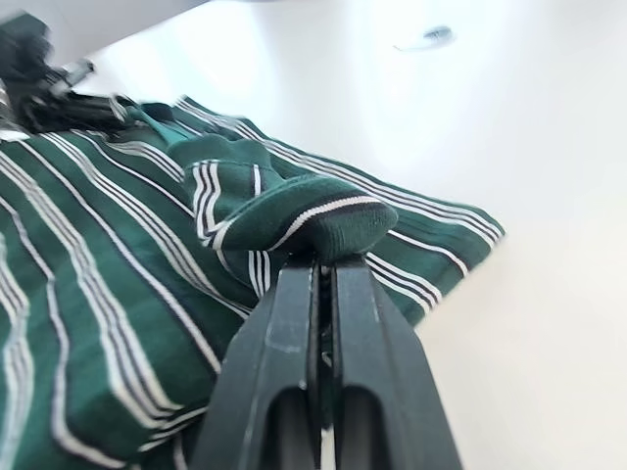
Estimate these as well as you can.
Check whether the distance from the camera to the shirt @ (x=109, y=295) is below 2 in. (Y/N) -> N
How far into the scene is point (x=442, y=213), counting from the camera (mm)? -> 125 mm
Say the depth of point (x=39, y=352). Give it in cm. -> 10 cm
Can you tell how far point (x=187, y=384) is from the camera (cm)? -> 8 cm
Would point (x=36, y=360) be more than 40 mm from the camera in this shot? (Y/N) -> Y
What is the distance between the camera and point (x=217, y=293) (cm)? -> 11 cm
